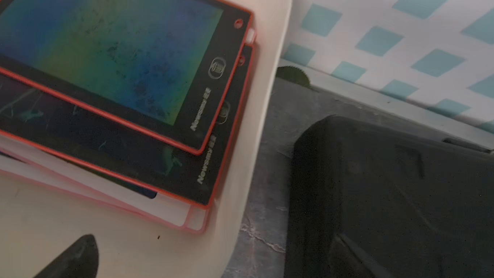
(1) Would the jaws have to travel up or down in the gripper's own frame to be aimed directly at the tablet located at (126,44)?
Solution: up
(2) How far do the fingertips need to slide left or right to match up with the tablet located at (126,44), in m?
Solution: 0.078 m left
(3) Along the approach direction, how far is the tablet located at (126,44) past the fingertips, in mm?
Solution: about 151 mm
